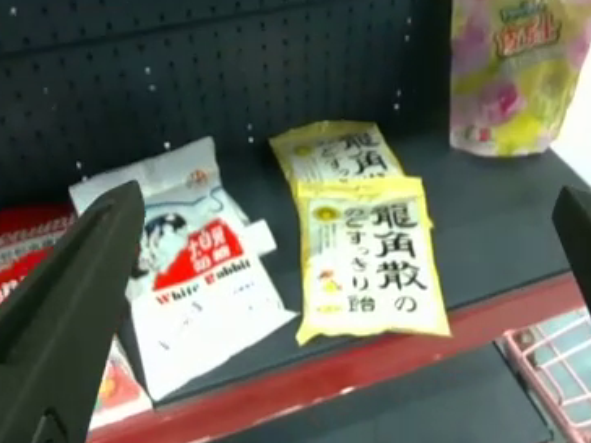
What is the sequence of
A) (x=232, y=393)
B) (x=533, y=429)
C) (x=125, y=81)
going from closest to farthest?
(x=232, y=393) < (x=125, y=81) < (x=533, y=429)

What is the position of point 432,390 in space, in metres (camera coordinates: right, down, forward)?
(0.218, 0.268, 0.831)

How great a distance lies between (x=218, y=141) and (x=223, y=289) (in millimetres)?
222

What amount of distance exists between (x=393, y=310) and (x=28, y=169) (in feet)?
1.34

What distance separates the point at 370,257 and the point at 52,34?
358mm

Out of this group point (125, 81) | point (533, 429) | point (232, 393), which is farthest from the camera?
point (533, 429)

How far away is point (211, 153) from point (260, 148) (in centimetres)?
10.5

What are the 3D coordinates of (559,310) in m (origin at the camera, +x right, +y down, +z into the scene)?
(0.268, 0.091, 0.529)

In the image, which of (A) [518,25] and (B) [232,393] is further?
(A) [518,25]

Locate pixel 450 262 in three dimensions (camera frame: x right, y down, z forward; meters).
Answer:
(0.154, 0.041, 0.522)

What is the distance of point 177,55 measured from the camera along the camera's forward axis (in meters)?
0.55

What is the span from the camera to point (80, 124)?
22.01 inches

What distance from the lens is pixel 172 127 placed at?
1.957 ft

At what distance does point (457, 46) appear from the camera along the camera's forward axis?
579 mm

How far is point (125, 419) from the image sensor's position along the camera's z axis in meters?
0.42

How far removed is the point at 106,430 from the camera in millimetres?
416

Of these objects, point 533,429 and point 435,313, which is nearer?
point 435,313

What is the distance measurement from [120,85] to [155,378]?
0.29 m

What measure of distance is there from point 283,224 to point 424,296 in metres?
0.17

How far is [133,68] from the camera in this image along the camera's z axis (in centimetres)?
54.0

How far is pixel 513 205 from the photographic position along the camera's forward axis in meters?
0.58

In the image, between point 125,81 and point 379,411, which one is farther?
point 379,411

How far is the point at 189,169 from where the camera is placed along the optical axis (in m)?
0.54
